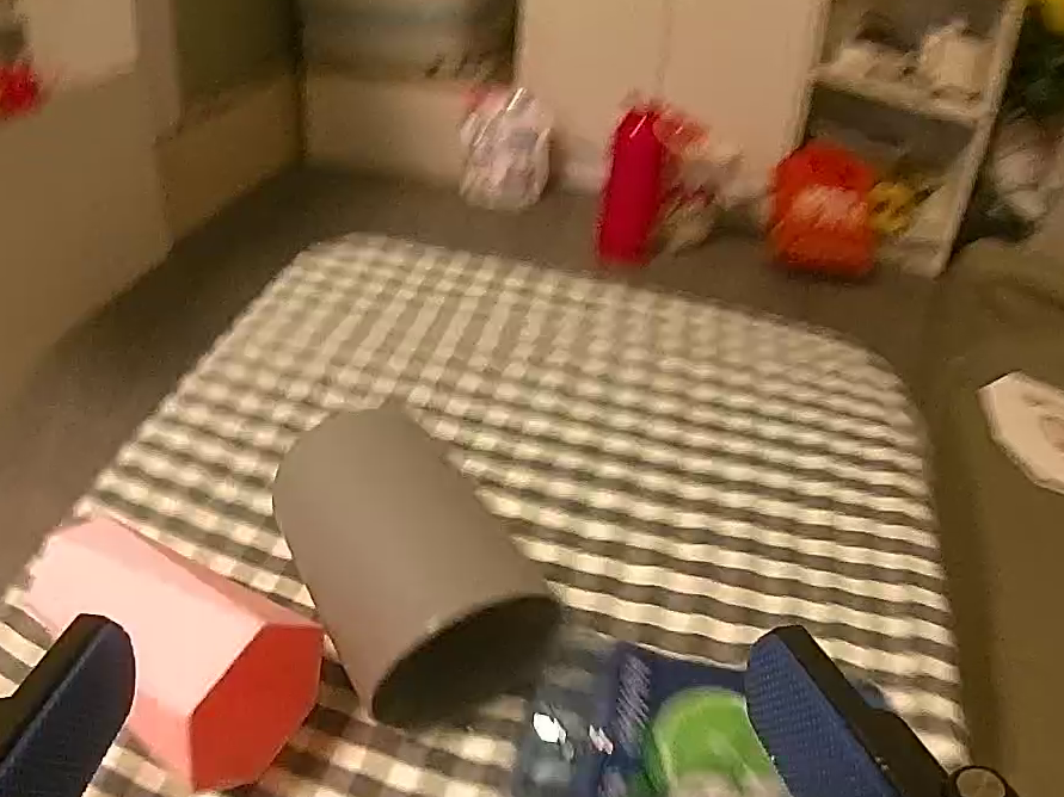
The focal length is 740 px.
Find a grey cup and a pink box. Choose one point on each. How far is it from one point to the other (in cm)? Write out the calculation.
Grey cup: at (428, 598), depth ≈ 20.5 cm
Pink box: at (228, 667), depth ≈ 19.0 cm
Offset across the image ≈ 5.8 cm
Depth offset = 20.5 − 19.0 = 1.5 cm
Total distance = √(offset across the image² + depth offset²) = √(5.8² + 1.5²) = 6.0 cm
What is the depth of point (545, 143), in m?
1.686
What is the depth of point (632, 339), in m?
0.419
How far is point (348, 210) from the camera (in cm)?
170.6
